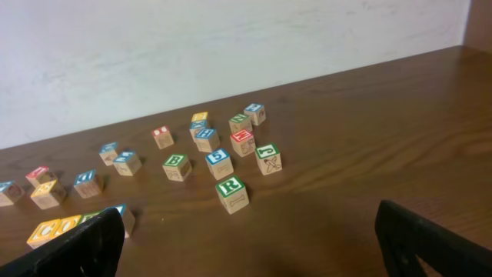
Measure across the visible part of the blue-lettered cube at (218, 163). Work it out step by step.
Physical size ~ 3.2 cm
Endpoints: (209, 168), (229, 158)
Size in pixels = sqrt((229 - 209)**2 + (168 - 158)**2) = 22 px
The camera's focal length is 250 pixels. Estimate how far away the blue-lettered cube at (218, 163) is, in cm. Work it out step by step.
Depth = focal length * physical size / size in pixels = 250 * 3.2 / 22 = 36.4 cm
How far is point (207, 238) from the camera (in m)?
0.291
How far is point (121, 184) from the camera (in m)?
0.414
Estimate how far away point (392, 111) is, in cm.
42.8
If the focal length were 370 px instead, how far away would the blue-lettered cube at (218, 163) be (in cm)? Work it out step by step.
Depth = focal length * physical size / size in pixels = 370 * 3.2 / 22 = 53.8 cm
